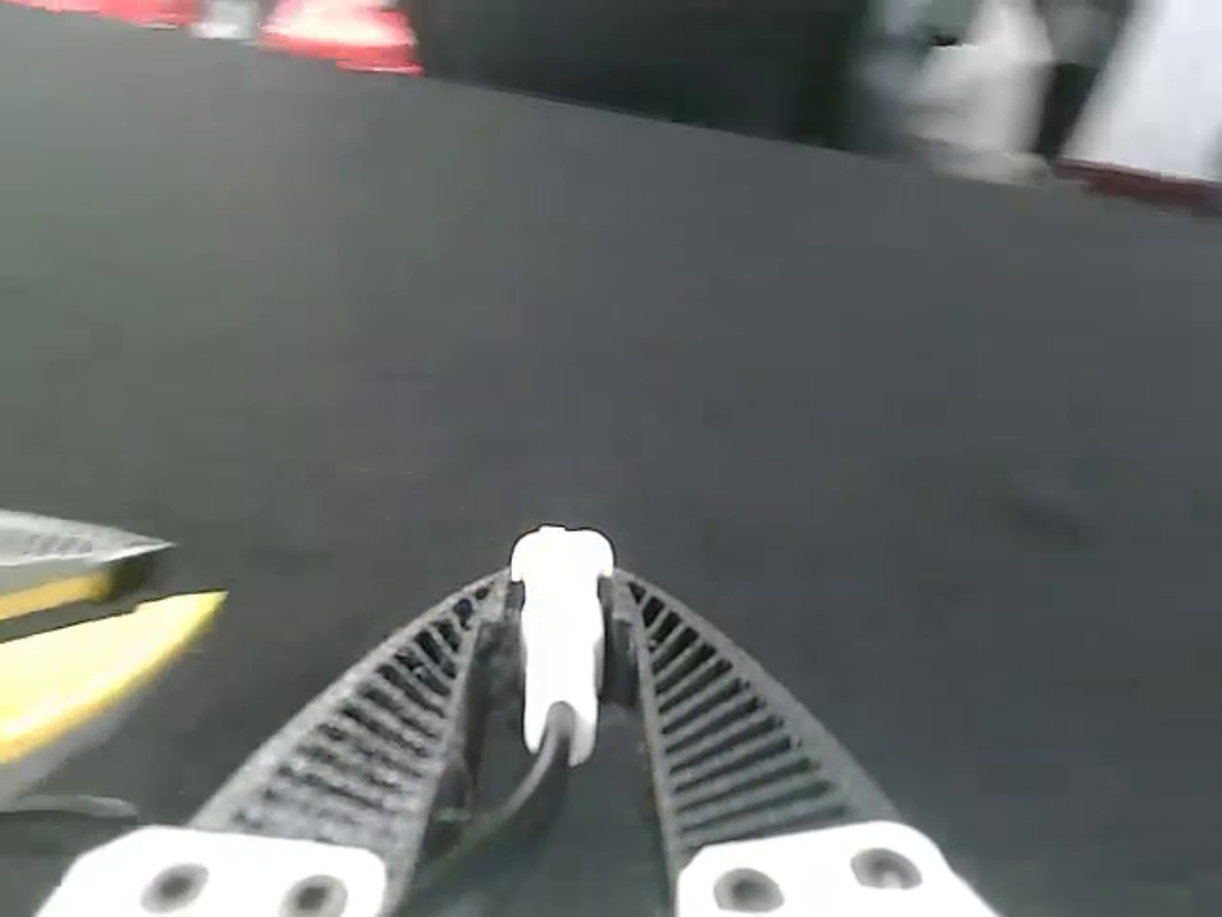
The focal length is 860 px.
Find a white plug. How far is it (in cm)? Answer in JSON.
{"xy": [558, 562], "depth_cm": 12.5}
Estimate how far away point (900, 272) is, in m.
0.364
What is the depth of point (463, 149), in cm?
44.2
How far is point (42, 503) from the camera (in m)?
0.315
